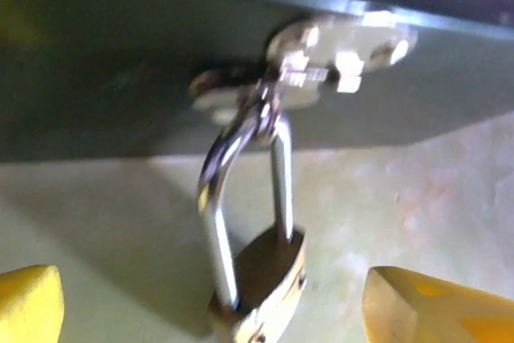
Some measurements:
The separation between the fingertips and the latch at (322, 56) measures 0.053 m.
The move that takes the tool tip to the padlock at (261, 290), in its own frame, is 0.011 m right, 0.011 m down and 0.001 m forward.
Along the gripper's own axes, the box at (14, 75) is offset from the fingertips by 0.026 m left, 0.049 m up and 0.015 m back.
